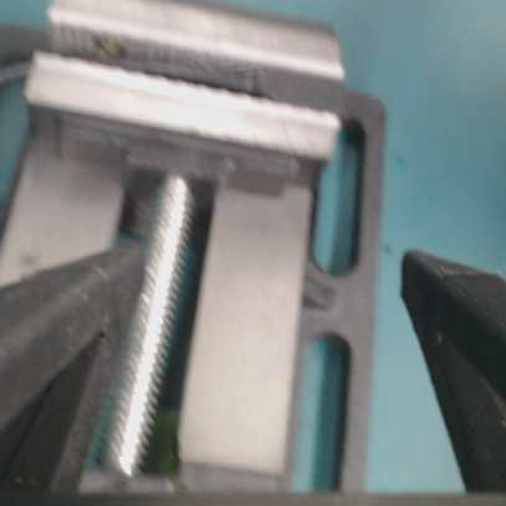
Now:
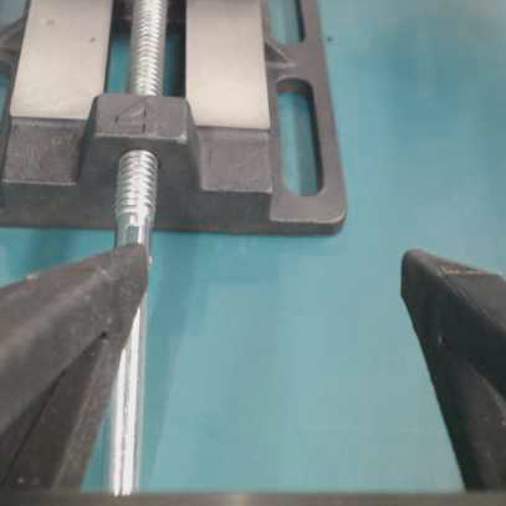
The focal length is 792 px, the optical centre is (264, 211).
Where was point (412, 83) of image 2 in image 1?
hidden
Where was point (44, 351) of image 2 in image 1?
on the gripper
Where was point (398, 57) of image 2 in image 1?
hidden
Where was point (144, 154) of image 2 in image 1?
out of view
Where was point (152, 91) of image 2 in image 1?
[139, 451]
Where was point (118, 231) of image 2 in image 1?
out of view
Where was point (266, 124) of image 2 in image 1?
[280, 466]
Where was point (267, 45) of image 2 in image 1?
[304, 295]
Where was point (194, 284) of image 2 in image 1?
out of view
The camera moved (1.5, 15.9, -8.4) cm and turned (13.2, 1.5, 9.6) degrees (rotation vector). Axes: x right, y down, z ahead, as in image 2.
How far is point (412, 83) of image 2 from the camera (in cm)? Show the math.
Match in image 1: hidden, so can't triangulate
Depth: about 36.4 cm
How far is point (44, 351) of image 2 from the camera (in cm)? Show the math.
Match in image 1: it moves with the camera, so can't triangulate
Depth: about 10.8 cm
